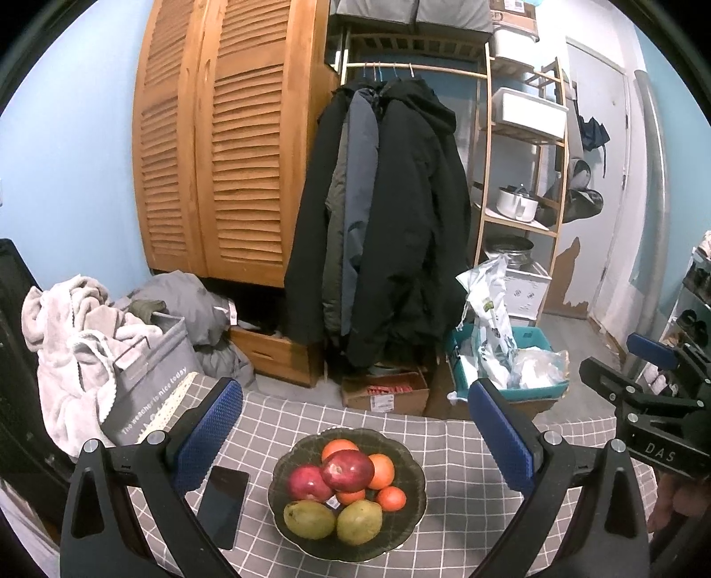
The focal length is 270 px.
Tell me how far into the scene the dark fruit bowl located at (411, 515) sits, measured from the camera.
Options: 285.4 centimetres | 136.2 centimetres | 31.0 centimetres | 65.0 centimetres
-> 31.0 centimetres
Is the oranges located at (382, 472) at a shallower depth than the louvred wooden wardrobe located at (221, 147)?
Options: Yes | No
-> Yes
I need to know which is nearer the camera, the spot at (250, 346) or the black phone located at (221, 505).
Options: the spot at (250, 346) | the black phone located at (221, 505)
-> the black phone located at (221, 505)
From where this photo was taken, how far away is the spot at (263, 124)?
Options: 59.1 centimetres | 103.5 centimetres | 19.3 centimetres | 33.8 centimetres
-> 59.1 centimetres
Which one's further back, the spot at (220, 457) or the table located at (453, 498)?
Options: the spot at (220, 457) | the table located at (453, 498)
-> the spot at (220, 457)
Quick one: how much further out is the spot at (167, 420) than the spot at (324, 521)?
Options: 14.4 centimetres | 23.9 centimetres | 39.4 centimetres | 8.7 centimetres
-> 14.4 centimetres
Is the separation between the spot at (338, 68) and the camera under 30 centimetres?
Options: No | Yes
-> No
